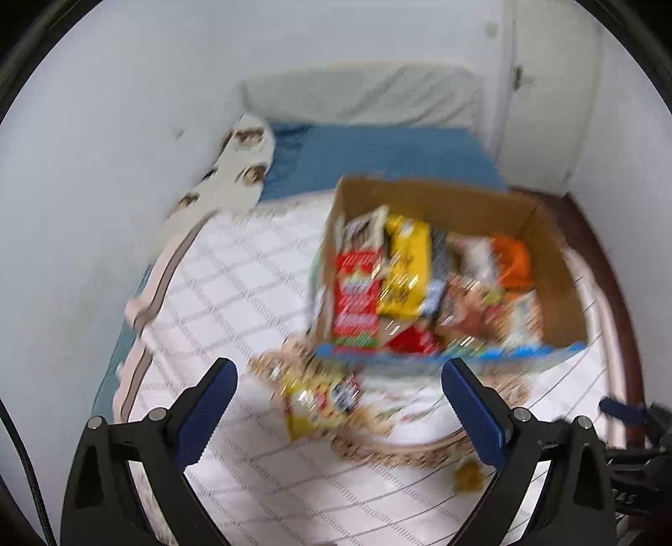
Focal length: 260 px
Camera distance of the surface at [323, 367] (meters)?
It's 0.318 m away.
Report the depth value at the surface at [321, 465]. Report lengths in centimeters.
About 28.1 cm from the camera.
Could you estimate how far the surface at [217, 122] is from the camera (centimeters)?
Depth: 117.5 cm.
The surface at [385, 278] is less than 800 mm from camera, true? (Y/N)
Y
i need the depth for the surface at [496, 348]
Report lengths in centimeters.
About 28.1 cm from the camera.
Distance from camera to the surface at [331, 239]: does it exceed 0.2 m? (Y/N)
Y
